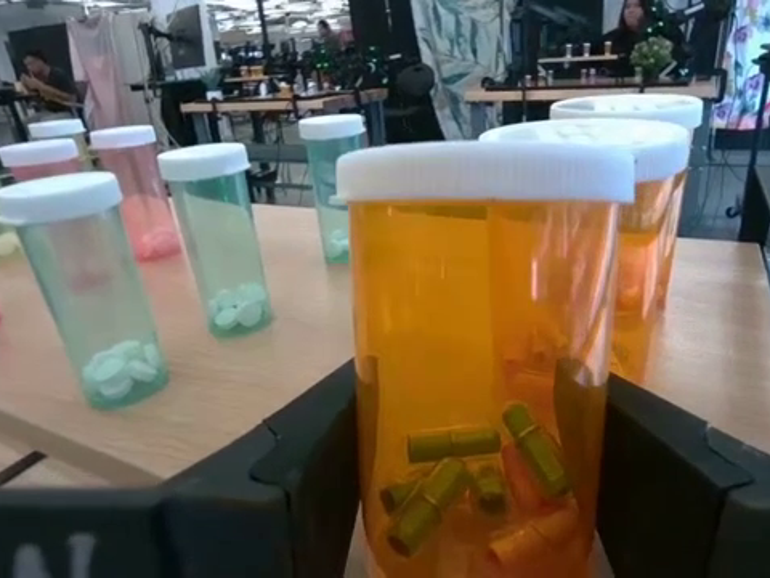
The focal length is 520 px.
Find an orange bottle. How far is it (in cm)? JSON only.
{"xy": [485, 362], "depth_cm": 7.4}
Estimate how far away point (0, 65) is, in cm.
463.1
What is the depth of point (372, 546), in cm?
8.2
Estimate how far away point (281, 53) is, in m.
3.575
